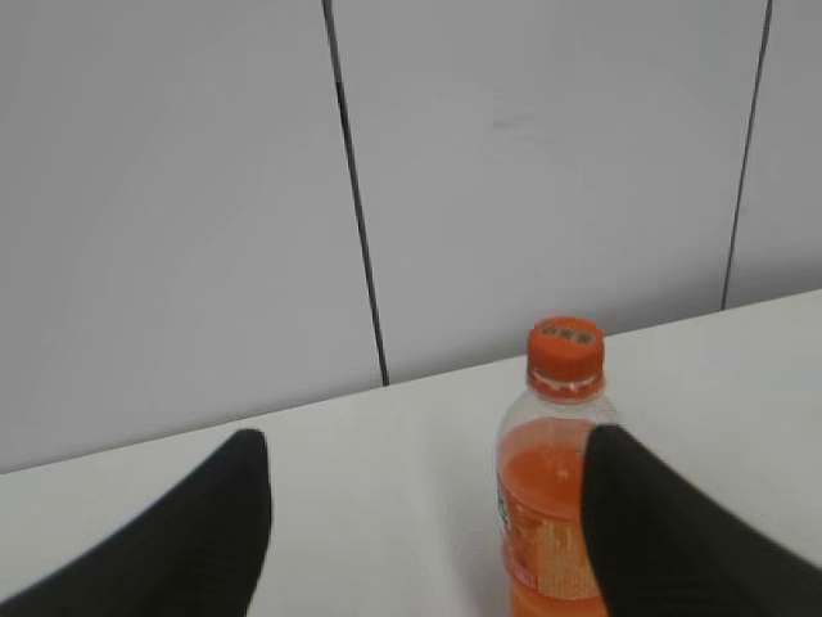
<question>If the robot kept only the left half of the image, would the bottle at pixel (546, 427) still be visible?</question>
<answer>No.</answer>
<question>Does the cap at pixel (567, 346) come before or after the image centre in a left-to-right scan?</question>
<answer>After.</answer>
